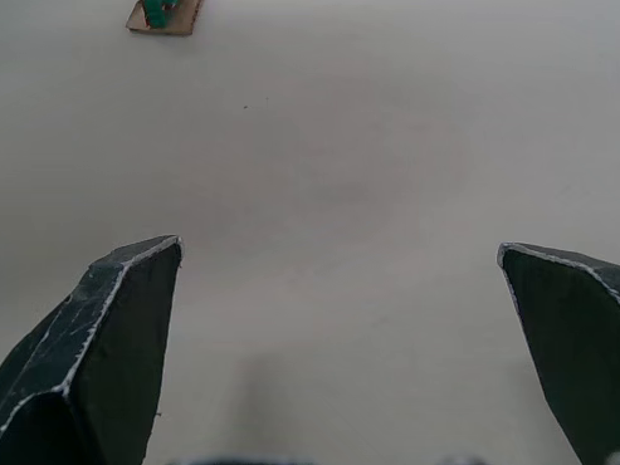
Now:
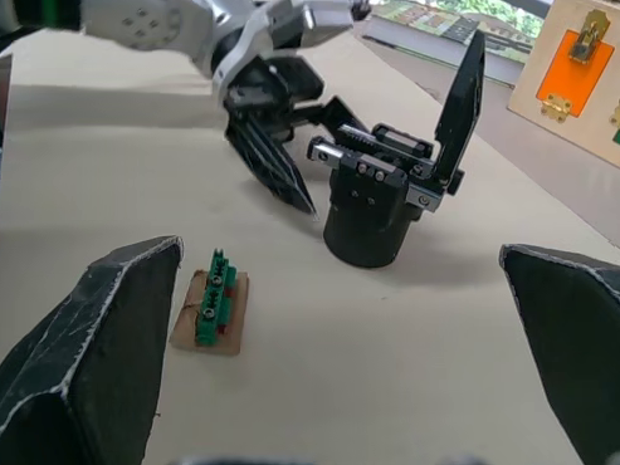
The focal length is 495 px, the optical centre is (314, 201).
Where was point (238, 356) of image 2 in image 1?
[189, 34]
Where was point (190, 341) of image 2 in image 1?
[143, 25]
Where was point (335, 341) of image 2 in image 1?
[287, 20]
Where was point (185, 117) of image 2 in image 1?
out of view
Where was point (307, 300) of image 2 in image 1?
out of view
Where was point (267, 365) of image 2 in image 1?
[216, 38]
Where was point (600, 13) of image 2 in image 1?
out of view
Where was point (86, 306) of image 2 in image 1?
on the gripper
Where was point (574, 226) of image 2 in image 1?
out of view
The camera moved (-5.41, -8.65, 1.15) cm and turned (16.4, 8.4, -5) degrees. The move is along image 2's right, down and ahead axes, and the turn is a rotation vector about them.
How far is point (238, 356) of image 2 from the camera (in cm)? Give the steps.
Match in image 1: (189, 34)
Lens distortion: small
Without the rotation = (189, 34) rotated by (-16.4, -8.4, 5) degrees = (127, 164)
Disparity in y = 164 - 356 = -192 px
Pixels from centre = 164 - 201 = -37 px
Depth = (focal length · move down - pixels from centre · move ahead) / disparity = (495 · (-8.65) - (-37) · 1.15) / (-192) = (-4281.75 - (-42.55)) / (-192) = -4239.2 / (-192) = 22.1 cm
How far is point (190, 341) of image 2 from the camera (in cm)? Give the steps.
Match in image 1: (143, 25)
Lens distortion: small
Without the rotation = (143, 25) rotated by (-16.4, -8.4, 5) degrees = (81, 151)
Disparity in y = 151 - 341 = -190 px
Pixels from centre = 151 - 201 = -50 px
Depth = (focal length · move down - pixels from centre · move ahead) / disparity = (495 · (-8.65) - (-50) · 1.15) / (-190) = (-4281.75 - (-57.5)) / (-190) = -4224.25 / (-190) = 22.2 cm
